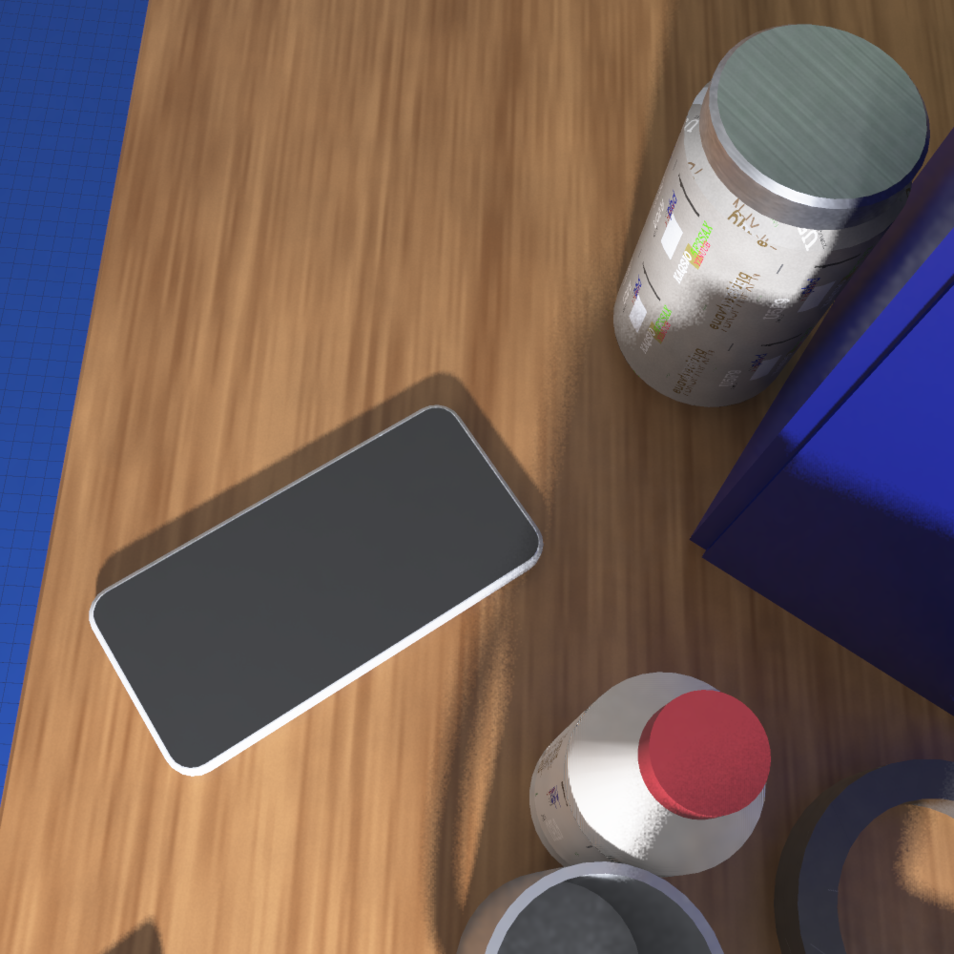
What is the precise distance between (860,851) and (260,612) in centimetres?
23.0

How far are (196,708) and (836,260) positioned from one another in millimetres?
260

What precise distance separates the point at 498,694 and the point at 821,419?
159 millimetres

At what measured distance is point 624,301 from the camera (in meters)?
0.438

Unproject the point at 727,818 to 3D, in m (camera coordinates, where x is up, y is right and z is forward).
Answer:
(-0.088, 0.064, 0.286)

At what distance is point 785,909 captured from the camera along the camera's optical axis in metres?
0.376

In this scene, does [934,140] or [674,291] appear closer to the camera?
[674,291]

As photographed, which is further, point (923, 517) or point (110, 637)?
point (110, 637)

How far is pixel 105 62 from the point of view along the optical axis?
4.561ft

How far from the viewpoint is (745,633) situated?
1.383 ft

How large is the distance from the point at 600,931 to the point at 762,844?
0.218 ft

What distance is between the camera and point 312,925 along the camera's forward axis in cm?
37.3

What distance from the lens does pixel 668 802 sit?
27.1 cm

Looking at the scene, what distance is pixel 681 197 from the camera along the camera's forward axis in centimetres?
35.9

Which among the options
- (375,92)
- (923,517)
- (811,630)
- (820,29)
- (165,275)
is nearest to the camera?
(923,517)

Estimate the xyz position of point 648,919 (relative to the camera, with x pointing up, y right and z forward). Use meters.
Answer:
(-0.135, 0.052, 0.340)

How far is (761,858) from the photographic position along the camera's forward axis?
0.393m
